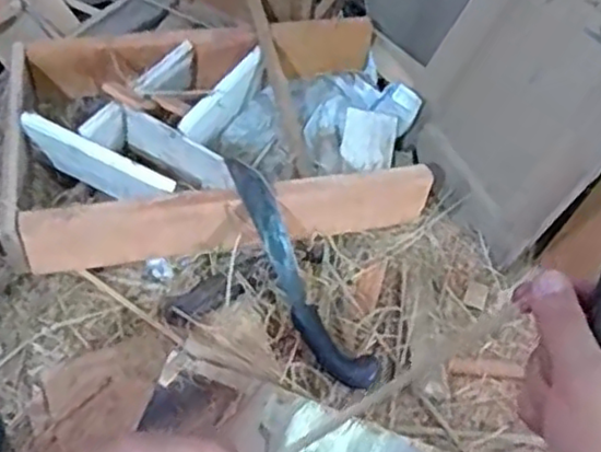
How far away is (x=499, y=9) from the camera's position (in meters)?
1.093

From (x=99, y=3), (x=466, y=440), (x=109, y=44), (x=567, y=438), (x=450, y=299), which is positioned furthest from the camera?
(x=99, y=3)

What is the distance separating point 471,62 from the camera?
1.141 meters

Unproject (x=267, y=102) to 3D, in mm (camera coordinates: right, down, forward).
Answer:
(-58, -215, 1269)

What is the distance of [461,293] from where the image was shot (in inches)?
42.21

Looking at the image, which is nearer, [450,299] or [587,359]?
[587,359]

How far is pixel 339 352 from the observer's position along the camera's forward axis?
988mm

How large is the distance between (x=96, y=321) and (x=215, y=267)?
0.179 m

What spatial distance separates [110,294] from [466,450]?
0.527m

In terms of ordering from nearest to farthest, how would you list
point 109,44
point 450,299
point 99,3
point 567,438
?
point 567,438
point 450,299
point 109,44
point 99,3

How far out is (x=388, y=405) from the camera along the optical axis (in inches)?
37.96

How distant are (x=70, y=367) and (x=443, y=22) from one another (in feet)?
2.823

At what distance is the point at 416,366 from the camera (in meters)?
0.999

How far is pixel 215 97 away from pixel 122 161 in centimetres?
17.5

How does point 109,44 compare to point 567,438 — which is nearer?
point 567,438

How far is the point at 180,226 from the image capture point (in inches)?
40.77

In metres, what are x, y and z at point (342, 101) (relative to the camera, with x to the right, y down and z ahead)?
(0.075, -0.222, 1.294)

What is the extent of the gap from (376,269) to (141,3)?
693mm

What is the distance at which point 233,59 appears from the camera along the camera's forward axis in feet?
4.137

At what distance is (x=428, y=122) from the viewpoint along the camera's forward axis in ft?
3.979

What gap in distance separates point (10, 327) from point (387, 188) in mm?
568

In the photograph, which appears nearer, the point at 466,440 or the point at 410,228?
the point at 466,440

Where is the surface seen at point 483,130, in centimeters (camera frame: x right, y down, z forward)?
(28.3, -14.7, 111.5)
